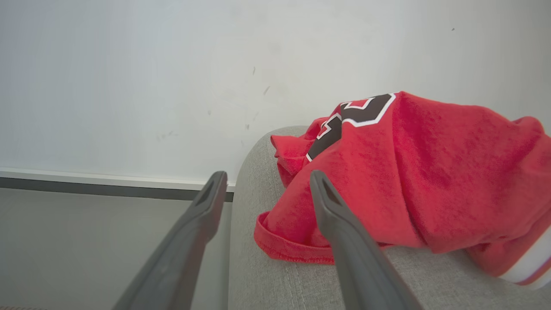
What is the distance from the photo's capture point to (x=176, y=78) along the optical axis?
0.410 metres

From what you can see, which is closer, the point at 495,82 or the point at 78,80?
the point at 78,80

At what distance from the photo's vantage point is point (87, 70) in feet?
1.243

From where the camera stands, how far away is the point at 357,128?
13.1 centimetres

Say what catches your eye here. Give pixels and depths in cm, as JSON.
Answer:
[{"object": "numbered red jersey", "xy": [430, 172], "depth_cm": 13.3}]

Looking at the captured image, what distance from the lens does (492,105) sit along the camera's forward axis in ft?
1.711

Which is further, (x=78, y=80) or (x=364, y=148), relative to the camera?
(x=78, y=80)

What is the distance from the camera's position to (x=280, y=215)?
151 mm

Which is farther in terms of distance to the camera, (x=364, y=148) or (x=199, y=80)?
(x=199, y=80)

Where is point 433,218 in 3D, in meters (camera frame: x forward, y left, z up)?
(0.128, -0.099, -0.030)

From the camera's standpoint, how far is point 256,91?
0.445 m

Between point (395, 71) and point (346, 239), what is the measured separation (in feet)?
1.680

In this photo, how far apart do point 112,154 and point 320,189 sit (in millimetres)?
568

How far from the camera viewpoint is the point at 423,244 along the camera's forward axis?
0.448 feet

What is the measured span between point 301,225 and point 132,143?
494 millimetres

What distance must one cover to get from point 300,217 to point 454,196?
0.097 meters

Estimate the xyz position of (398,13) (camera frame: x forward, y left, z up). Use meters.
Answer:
(0.387, -0.236, 0.304)

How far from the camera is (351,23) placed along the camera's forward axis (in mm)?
391
